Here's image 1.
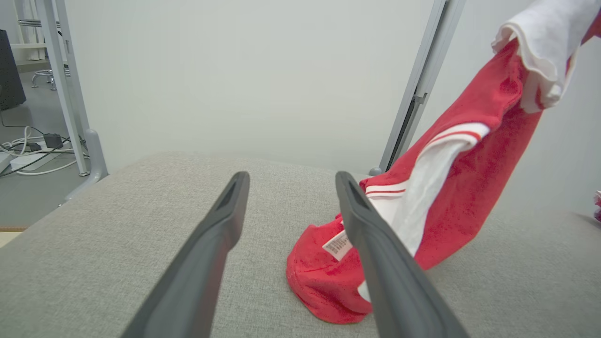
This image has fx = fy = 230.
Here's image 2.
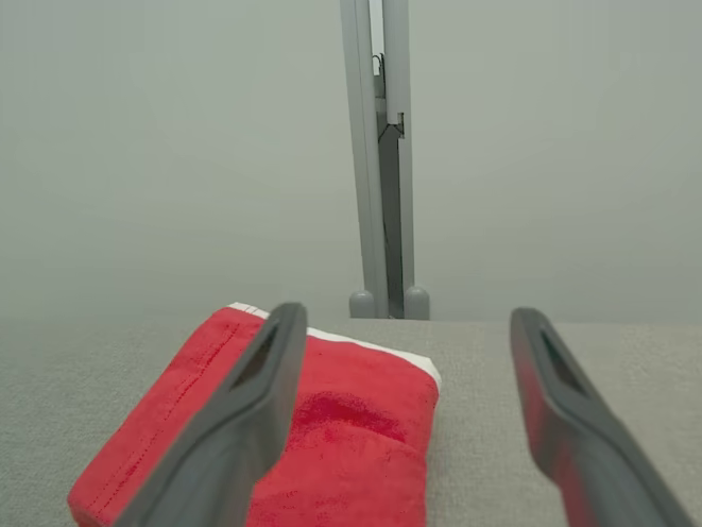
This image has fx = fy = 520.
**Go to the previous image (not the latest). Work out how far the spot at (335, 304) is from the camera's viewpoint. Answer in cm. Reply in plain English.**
Along the camera's viewing axis, the spot at (335, 304) is 19.2 centimeters out.

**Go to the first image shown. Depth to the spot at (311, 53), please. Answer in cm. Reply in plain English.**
The spot at (311, 53) lies at roughly 64.6 centimeters from the camera.

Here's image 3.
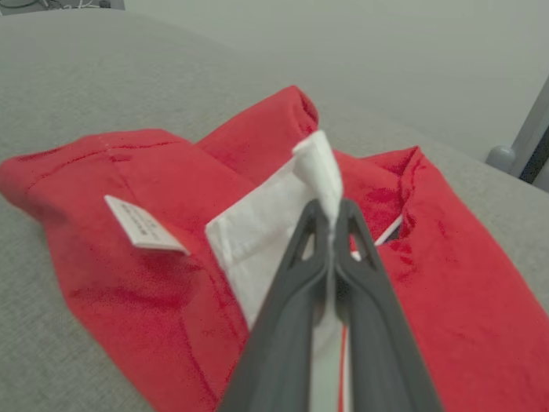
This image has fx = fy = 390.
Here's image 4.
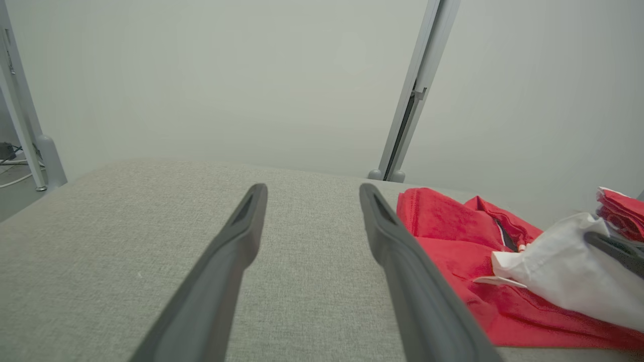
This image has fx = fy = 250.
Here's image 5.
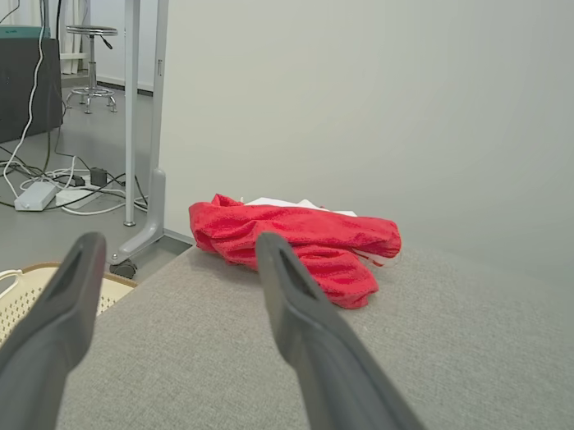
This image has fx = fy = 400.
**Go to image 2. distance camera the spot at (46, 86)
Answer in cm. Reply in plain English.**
The spot at (46, 86) lies at roughly 77.7 centimeters from the camera.

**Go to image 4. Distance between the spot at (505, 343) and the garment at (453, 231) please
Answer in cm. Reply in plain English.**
The garment at (453, 231) lies at a distance from the spot at (505, 343) of about 10.3 centimeters.

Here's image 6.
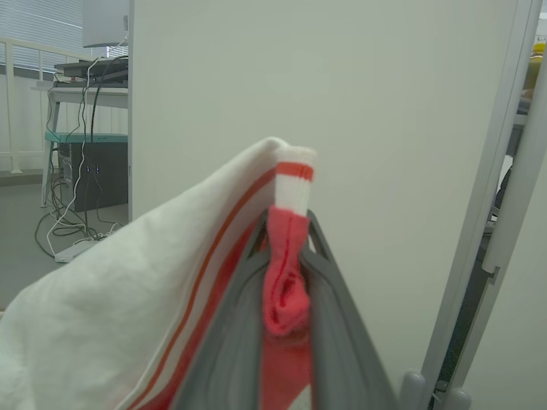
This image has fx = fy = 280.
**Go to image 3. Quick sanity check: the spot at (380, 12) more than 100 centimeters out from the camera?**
no

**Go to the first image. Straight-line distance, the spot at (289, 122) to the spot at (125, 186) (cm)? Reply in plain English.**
The distance of the spot at (289, 122) from the spot at (125, 186) is about 49.2 centimeters.

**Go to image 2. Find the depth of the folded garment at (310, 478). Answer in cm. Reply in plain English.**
From the look of it, the folded garment at (310, 478) is 23.3 centimeters from the camera.

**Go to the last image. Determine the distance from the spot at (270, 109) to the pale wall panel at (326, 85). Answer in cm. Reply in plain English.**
Straight-line distance, the spot at (270, 109) to the pale wall panel at (326, 85): 14.3 centimeters.

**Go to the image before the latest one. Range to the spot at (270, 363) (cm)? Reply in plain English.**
Looking through the camera, the spot at (270, 363) is about 30.2 centimeters away.

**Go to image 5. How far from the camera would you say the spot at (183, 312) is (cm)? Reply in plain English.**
The image puts the spot at (183, 312) at a depth of 33.8 centimeters.

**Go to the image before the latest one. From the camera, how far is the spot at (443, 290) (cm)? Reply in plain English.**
The z-distance from the camera to the spot at (443, 290) is 43.4 centimeters.

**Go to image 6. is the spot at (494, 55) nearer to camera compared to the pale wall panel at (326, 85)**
yes

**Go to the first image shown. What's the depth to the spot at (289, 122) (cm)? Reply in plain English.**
The spot at (289, 122) sits 73.7 centimeters from the camera.

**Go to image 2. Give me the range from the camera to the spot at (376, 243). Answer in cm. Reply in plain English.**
The image puts the spot at (376, 243) at a depth of 78.6 centimeters.

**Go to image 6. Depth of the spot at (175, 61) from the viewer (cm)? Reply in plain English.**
The range from the camera to the spot at (175, 61) is 71.0 centimeters.

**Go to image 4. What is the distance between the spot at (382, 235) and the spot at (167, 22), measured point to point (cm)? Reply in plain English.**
The spot at (382, 235) and the spot at (167, 22) are 73.6 centimeters apart.

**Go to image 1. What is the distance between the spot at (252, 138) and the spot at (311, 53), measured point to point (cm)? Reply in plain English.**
Measured point to point, the spot at (252, 138) and the spot at (311, 53) are 31.9 centimeters apart.

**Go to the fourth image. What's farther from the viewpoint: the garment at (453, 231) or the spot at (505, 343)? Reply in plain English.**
Of the two, the garment at (453, 231) and the spot at (505, 343), the farther is the garment at (453, 231).

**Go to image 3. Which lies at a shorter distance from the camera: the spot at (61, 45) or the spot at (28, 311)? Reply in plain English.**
In the comparison between the spot at (61, 45) and the spot at (28, 311), the closer to the camera is the spot at (28, 311).

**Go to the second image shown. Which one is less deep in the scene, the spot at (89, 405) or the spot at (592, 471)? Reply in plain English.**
Between the spot at (89, 405) and the spot at (592, 471), the one more in the foreground is the spot at (592, 471).

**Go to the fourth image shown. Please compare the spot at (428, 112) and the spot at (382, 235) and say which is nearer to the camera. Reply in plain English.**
Of the spot at (428, 112) and the spot at (382, 235), the camera is closer to the spot at (382, 235).

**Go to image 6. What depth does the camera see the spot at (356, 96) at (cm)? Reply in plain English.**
Along the camera's viewing axis, the spot at (356, 96) is 54.8 centimeters out.

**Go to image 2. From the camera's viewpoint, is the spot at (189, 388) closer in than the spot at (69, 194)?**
yes

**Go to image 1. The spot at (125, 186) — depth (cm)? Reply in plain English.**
The camera is separated from the spot at (125, 186) by 33.1 centimeters.

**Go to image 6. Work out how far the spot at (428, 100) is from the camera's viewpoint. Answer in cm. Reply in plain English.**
The spot at (428, 100) sits 47.6 centimeters from the camera.

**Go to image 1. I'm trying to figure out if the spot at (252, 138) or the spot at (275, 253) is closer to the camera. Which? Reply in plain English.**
Checking the spot at (252, 138) against the spot at (275, 253), the one with less depth is the spot at (275, 253).

